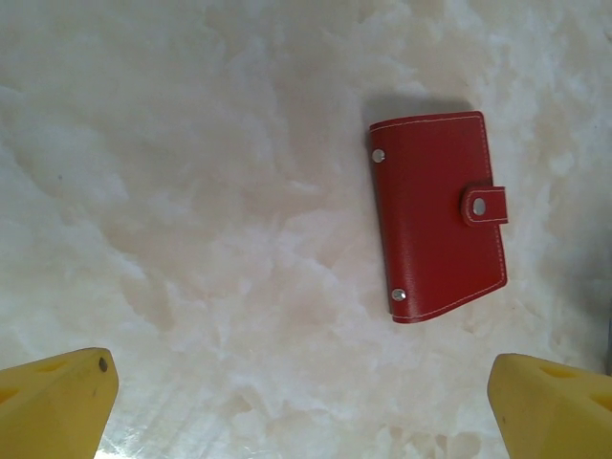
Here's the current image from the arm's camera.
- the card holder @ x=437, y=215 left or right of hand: right
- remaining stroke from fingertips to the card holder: 11.2 centimeters
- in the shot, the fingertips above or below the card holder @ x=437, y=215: below
